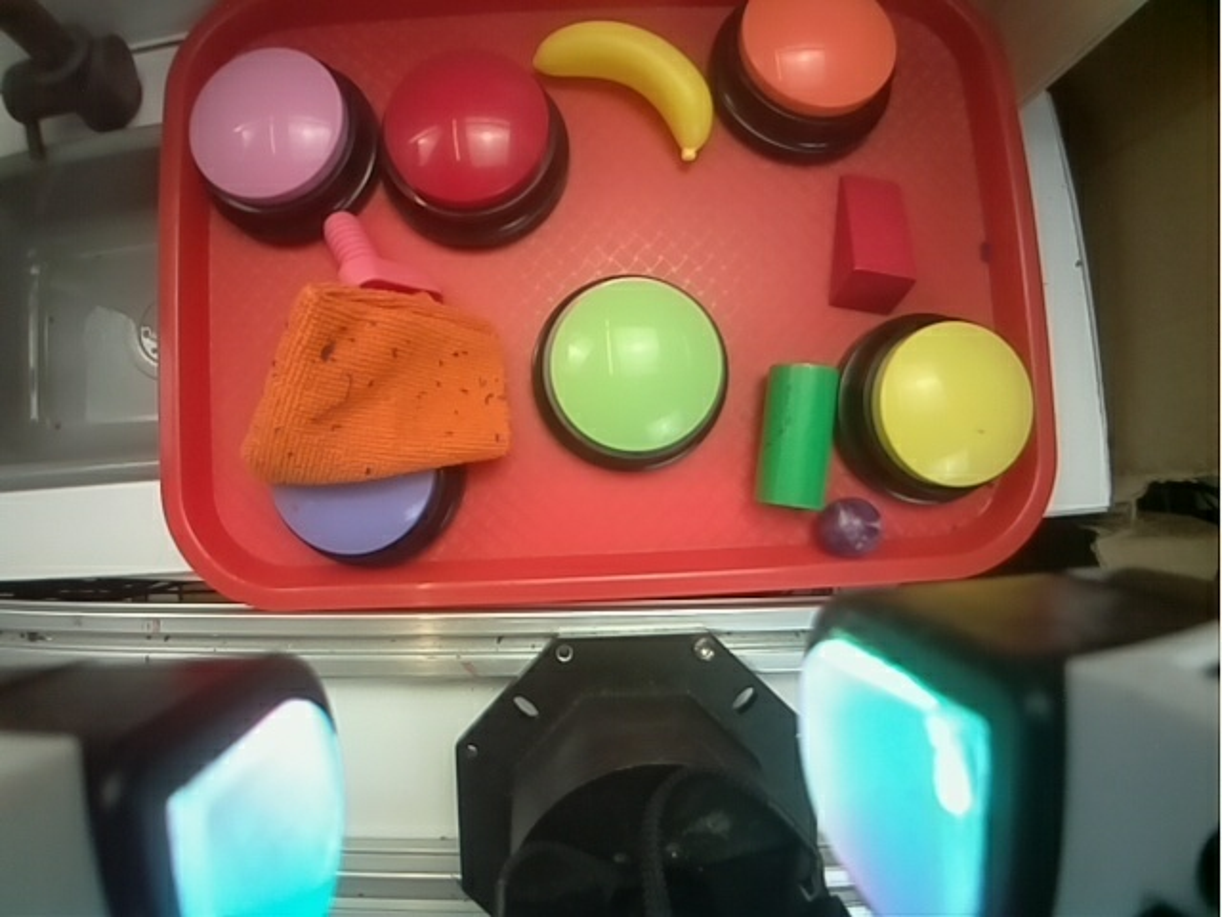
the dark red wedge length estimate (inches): 2.5
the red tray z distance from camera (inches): 11.3
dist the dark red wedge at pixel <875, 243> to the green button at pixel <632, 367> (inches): 4.9
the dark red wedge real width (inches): 1.3
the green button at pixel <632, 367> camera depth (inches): 10.5
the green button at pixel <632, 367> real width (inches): 3.2
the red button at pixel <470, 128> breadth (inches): 2.9
